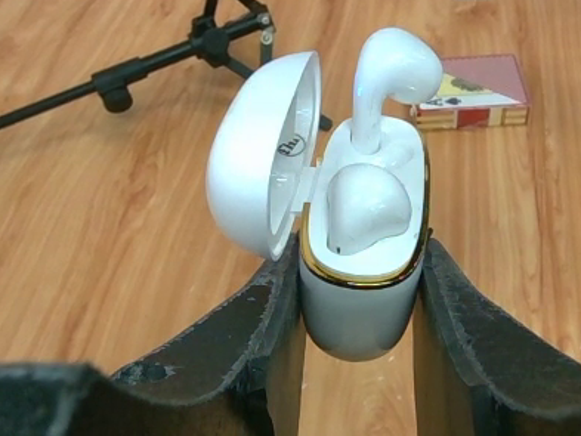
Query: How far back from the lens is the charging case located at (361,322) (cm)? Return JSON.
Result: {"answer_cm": 11.1}
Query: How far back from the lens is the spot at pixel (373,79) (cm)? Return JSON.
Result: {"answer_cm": 12.8}
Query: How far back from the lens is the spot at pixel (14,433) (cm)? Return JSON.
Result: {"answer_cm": 3.5}
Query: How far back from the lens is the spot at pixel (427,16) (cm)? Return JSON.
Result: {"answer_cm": 59.1}
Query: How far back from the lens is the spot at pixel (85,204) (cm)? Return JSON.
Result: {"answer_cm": 50.2}
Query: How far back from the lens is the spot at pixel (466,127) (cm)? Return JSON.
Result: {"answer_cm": 49.4}
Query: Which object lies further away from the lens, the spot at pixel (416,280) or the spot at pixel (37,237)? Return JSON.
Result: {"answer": "spot at pixel (37,237)"}
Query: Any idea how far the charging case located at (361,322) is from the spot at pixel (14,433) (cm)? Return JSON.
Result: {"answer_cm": 8.1}
